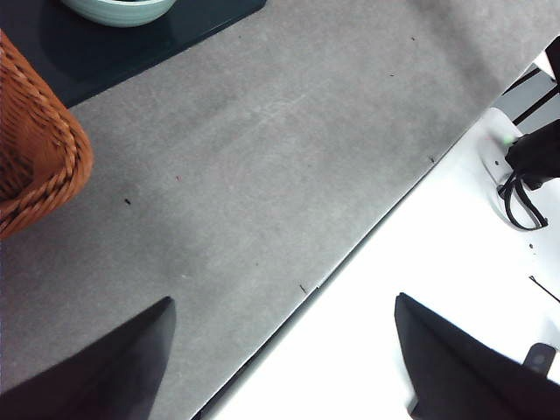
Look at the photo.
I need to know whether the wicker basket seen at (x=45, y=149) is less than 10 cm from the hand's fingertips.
No
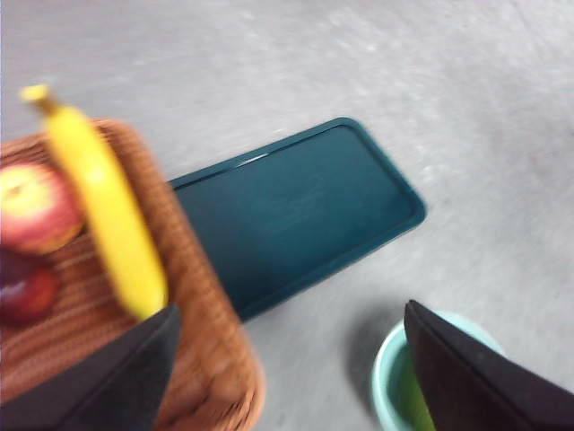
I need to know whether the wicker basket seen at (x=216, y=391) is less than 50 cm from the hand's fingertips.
Yes
